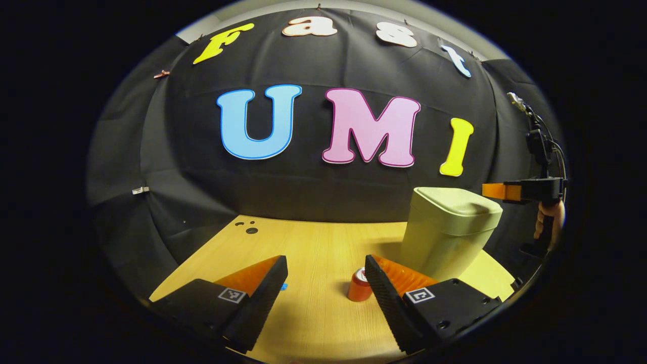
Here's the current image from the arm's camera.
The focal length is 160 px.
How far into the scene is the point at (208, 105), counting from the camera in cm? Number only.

46.6

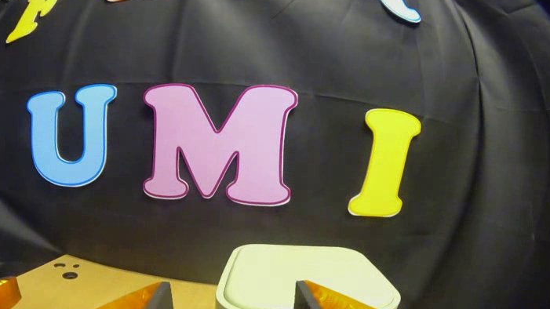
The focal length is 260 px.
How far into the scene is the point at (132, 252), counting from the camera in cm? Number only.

50.5

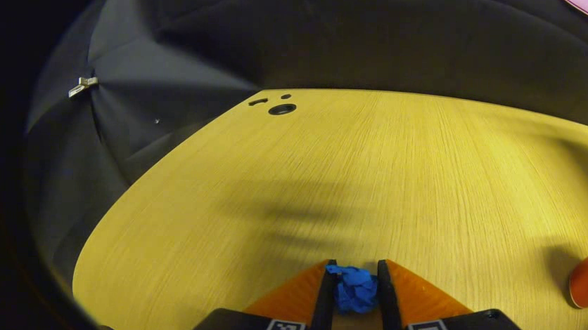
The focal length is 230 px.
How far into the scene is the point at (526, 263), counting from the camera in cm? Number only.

8.7

